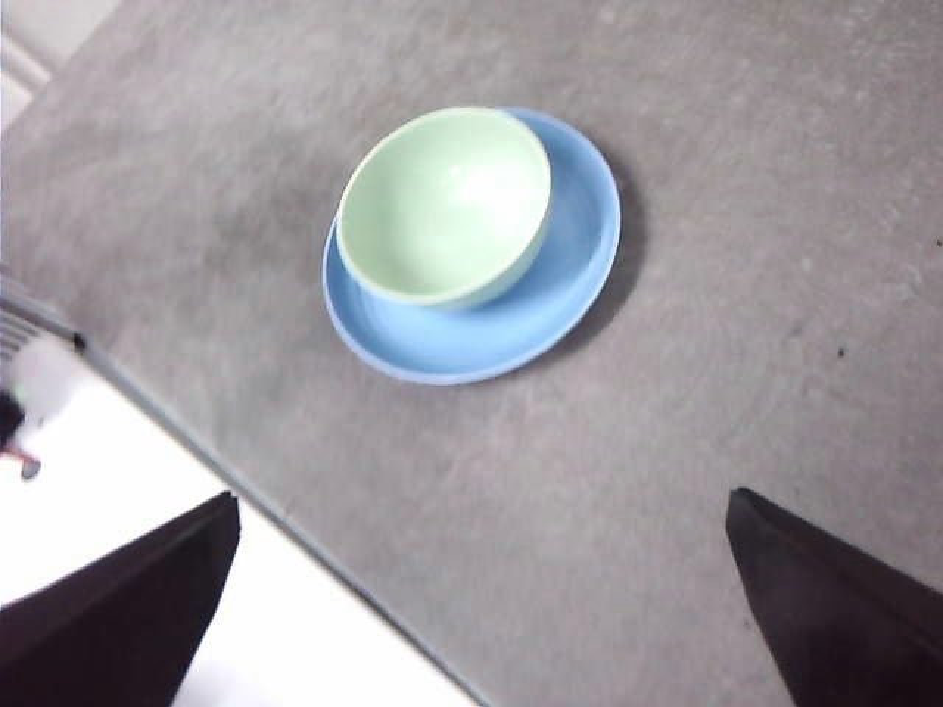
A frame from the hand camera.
Operator: After a forward step of 50 cm, would the gripper's fingertips sit beyond the blue plate @ (420,345)? (Y/N)
Robot: Y
Operator: Would the blue plate @ (420,345) be to the left of the fingers in this picture? (Y/N)
Robot: Y
Operator: Does forward motion of 20 cm put the gripper's fingertips on the near side of the point level with the green bowl @ (444,209)? (Y/N)
Robot: Y
Operator: State whether the fingertips appear to the right or left of the green bowl @ (444,209) in the image.
Robot: right
Operator: The blue plate @ (420,345) is the goal: which vertical direction on screen gets the green bowl @ (444,209) there?
Robot: down
